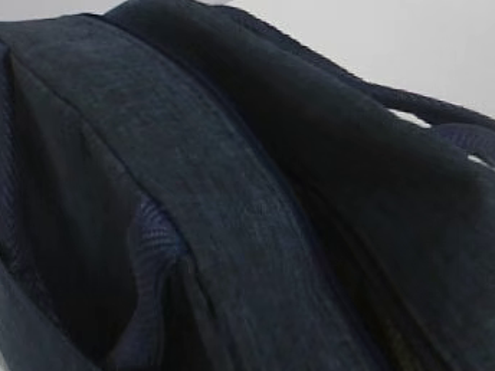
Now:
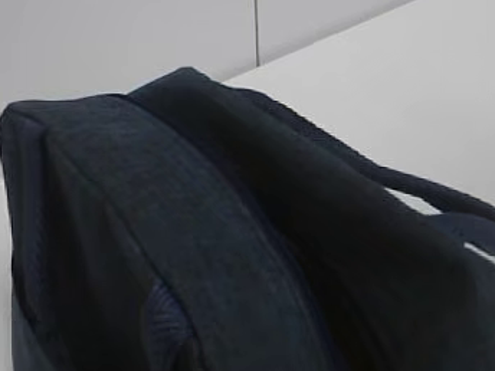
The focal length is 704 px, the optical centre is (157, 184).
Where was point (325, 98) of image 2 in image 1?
[311, 27]
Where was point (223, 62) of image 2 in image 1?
out of view
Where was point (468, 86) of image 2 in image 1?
[458, 11]
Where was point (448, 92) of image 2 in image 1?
[438, 17]
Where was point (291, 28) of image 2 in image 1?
out of view
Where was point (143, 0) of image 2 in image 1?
out of view
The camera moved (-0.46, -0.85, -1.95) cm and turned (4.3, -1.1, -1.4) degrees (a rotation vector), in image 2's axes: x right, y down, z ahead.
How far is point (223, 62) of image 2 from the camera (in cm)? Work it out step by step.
In image 1: out of view, so can't triangulate
Depth by eye ≈ 65.3 cm
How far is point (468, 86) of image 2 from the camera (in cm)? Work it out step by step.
In image 1: (458, 11)
Lens distortion: small
Without the rotation = (458, 11) rotated by (-4.3, 1.1, 1.4) degrees = (473, 72)
Parallax in y = 72 - 86 = -14 px
Pixels from centre = 72 - 184 = -112 px
Depth = (focal length * move down - pixels from centre * move ahead) / parallax = (704 * (-0.85) - (-112) * (-1.95)) / (-14) = (-598.4 - 218.4) / (-14) = -816.8 / (-14) = 58.3 cm
